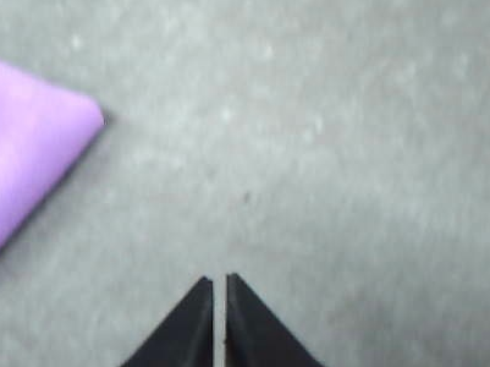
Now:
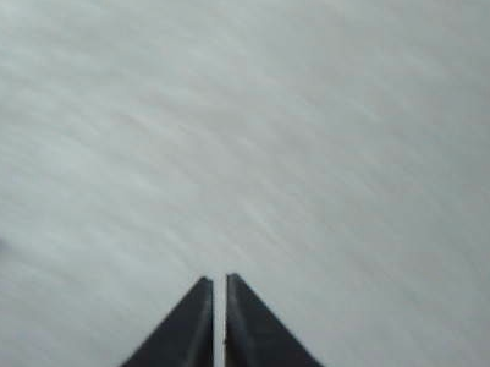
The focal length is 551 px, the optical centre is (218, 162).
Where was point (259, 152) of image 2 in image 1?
[416, 12]
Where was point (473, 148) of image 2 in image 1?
out of view
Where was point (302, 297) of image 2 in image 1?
[476, 192]
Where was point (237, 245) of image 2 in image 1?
[392, 128]
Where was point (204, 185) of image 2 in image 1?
[349, 56]
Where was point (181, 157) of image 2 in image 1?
[319, 23]
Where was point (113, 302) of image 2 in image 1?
[252, 193]
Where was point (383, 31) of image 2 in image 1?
out of view
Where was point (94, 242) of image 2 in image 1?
[227, 126]
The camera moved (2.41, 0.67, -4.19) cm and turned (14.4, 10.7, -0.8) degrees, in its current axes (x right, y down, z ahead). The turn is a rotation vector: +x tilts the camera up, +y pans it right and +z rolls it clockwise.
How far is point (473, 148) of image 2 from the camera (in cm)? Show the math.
Match in image 1: out of view, so can't triangulate
Estimated depth ≈ 40.3 cm
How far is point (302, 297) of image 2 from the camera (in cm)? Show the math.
Match in image 1: (476, 192)
Lens distortion: small
With the camera's turn undone = (476, 192) rotated by (-14.4, -10.7, 0.8) degrees = (366, 332)
Shift in x = 366 - 302 = 64 px
Pixels from centre = 366 - 218 = 148 px
Depth = (focal length · move right - pixels from centre · move ahead) / shift = (551 · 2.41 - 148 · (-4.19)) / 64 = (1327.91 - (-620.12)) / 64 = 1948.03 / 64 = 30.4 cm
